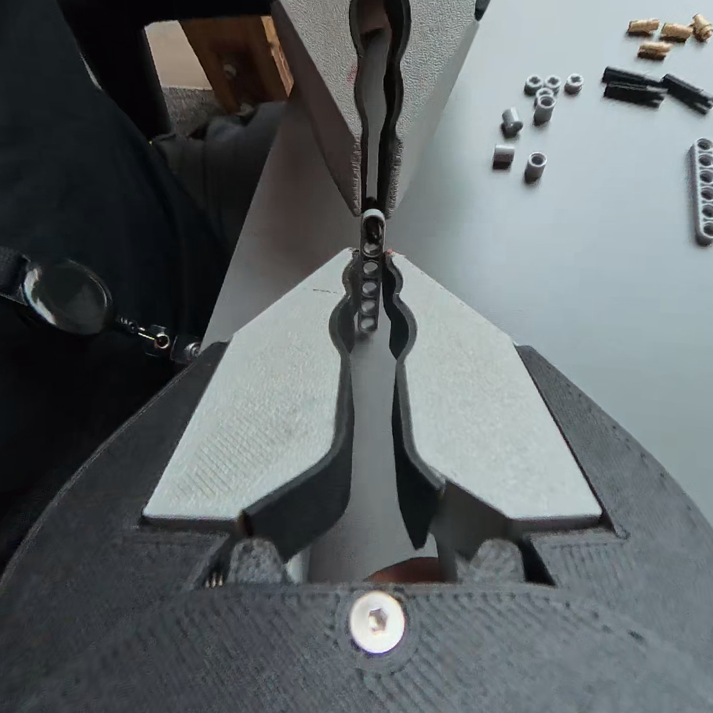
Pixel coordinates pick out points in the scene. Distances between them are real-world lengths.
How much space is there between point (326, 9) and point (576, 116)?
0.409 ft

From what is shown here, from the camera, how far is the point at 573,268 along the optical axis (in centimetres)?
17.0

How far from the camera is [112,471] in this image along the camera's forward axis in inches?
2.91

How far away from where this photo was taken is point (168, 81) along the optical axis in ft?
3.91

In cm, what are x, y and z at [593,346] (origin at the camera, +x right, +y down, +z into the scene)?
(8.3, -0.5, 16.1)

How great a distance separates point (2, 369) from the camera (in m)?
0.18

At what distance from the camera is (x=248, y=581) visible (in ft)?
0.20

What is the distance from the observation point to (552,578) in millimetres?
61

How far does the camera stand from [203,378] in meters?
0.09

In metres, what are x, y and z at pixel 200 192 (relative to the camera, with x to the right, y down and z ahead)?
(-0.112, -0.122, 0.331)

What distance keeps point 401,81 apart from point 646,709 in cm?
14.1

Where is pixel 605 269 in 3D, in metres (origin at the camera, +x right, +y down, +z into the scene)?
(0.093, -0.034, 0.168)

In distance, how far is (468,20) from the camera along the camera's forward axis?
12.6cm

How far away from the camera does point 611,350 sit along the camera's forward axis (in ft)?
0.53
